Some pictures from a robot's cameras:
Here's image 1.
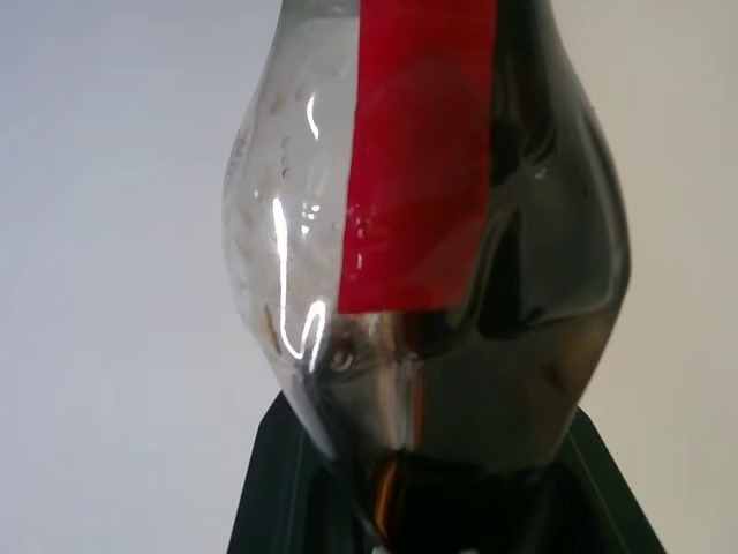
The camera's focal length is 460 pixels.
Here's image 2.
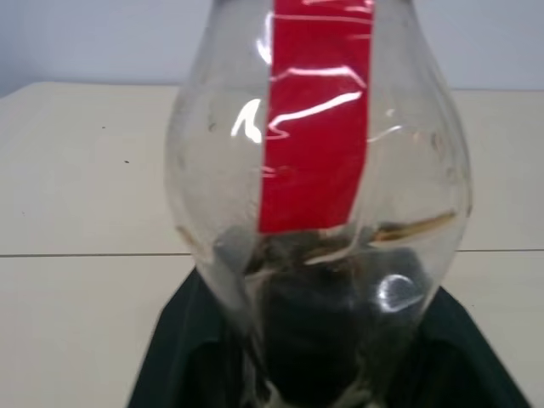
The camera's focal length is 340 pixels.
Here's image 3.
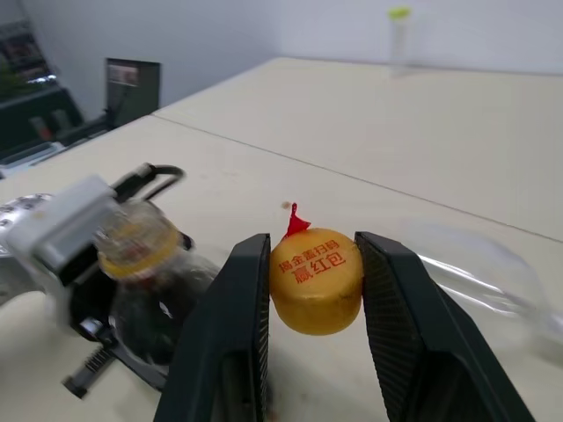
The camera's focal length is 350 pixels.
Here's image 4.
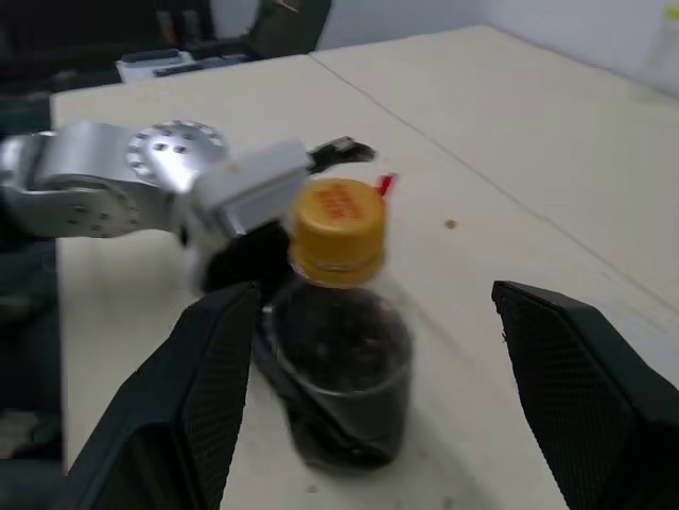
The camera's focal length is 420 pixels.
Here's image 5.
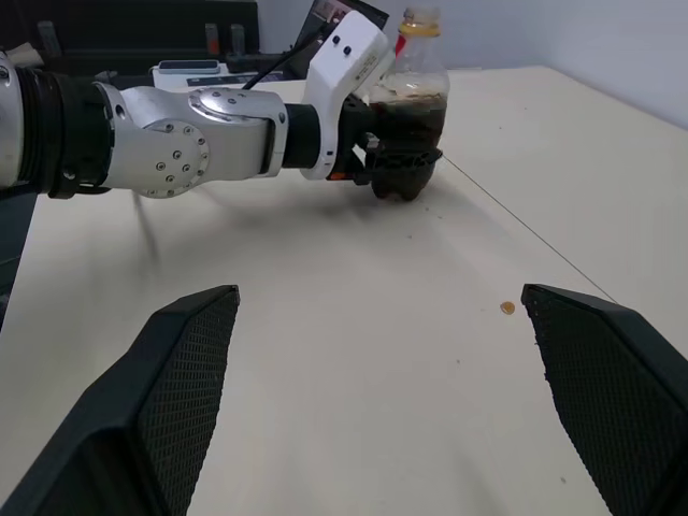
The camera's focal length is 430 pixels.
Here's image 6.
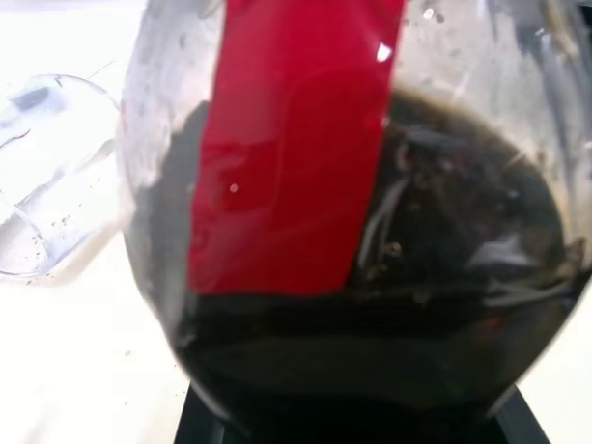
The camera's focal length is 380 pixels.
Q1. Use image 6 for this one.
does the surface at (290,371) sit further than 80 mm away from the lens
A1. no

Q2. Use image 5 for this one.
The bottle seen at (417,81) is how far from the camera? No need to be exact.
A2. 332 mm

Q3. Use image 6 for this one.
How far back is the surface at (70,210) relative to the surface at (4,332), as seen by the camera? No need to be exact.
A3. 61 mm

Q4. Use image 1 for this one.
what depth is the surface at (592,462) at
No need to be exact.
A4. 67 mm

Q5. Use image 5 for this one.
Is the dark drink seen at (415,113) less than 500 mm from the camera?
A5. yes

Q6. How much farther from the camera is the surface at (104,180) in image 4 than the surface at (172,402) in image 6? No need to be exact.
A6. 78 mm

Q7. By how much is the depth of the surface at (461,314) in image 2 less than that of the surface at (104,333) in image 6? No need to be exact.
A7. 102 mm

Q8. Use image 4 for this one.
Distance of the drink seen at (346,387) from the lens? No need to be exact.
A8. 145 mm

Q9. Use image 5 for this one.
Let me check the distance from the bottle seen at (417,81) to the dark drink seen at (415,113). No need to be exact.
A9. 24 mm

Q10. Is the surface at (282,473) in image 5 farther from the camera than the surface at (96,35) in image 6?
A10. no

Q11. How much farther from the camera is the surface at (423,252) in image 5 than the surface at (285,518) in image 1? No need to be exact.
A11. 295 mm

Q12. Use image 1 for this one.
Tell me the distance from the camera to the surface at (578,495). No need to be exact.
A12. 64 mm

